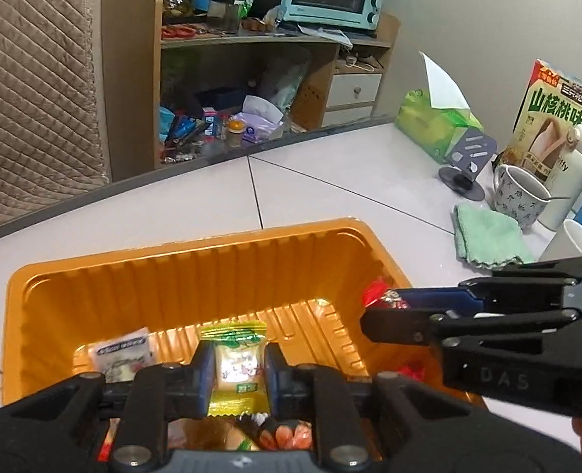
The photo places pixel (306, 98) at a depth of one hundred twenty centimetres.
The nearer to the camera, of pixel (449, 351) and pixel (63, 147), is pixel (449, 351).
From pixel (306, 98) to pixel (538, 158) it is eighty-two centimetres.
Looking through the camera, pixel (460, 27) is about ninety-seven centimetres away.
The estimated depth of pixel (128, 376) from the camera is twenty-one centimetres.
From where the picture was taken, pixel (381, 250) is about twenty-nine centimetres away.
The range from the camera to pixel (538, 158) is fifty-six centimetres.
